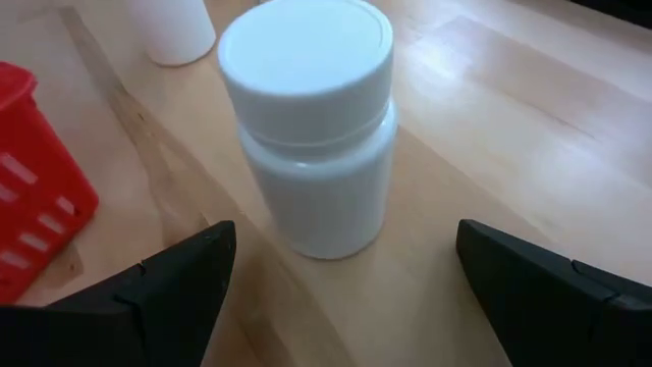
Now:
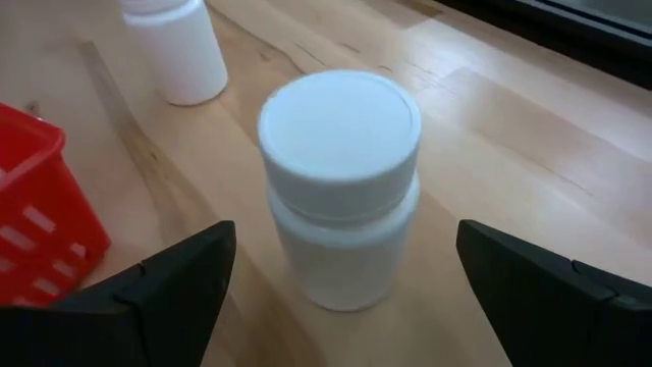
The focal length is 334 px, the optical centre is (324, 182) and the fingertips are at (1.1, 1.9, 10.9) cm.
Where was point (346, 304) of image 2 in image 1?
[335, 252]
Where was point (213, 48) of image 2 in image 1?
[196, 4]
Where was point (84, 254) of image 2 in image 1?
[72, 210]
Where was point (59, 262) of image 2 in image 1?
[45, 216]
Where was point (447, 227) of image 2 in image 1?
[443, 174]
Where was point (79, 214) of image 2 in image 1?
[62, 167]
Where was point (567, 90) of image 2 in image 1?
[573, 36]
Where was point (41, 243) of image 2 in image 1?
[22, 194]
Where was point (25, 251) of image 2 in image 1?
[7, 202]
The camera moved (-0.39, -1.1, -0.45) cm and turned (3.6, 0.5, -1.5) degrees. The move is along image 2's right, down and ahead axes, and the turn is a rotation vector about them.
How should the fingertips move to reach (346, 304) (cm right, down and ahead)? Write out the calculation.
Match in image 1: (335, 252)
Lens distortion: small
Corrected for the turn = (335, 252) rotated by (-3.6, -0.5, 1.5) degrees = (330, 274)
Disparity in y = 274 - 304 = -30 px
Pixels from centre = 274 - 182 = 92 px
Depth = (focal length * move down - pixels from centre * move ahead) / disparity = (334 * (-1.1) - 92 * (-0.45)) / (-30) = (-367.4 - (-41.4)) / (-30) = -326 / (-30) = 10.9 cm
Right of the camera = (x - centre x) * depth / focal length = (346 - 324) * 10.9 / 334 = 0.7 cm
Down from the camera = (y - centre y) * depth / focal length = (304 - 182) * 10.9 / 334 = 4.0 cm
Offset = (right, down, depth) - fingertips = (0.7, 4.0, 10.9) - (1.1, 1.9, 10.9) = (-0.4, 2.1, 0.0) cm
If I closed now, would that point be between the fingertips? no
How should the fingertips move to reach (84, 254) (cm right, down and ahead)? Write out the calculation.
Match in image 1: (72, 210)
Lens distortion: small
Corrected for the turn = (72, 210) rotated by (-3.6, -0.5, 1.5) degrees = (65, 225)
Disparity in y = 225 - 254 = -29 px
Pixels from centre = 225 - 182 = 43 px
Depth = (focal length * move down - pixels from centre * move ahead) / disparity = (334 * (-1.1) - 43 * (-0.45)) / (-29) = (-367.4 - (-19.35)) / (-29) = -348.05 / (-29) = 12.0 cm
Right of the camera: about -8.8 cm
Down from the camera: about 2.6 cm
Offset = (right, down, depth) - fingertips = (-8.8, 2.6, 12.0) - (1.1, 1.9, 10.9) = (-9.9, 0.7, 1.1) cm
If I closed now, would that point be between the fingertips? no
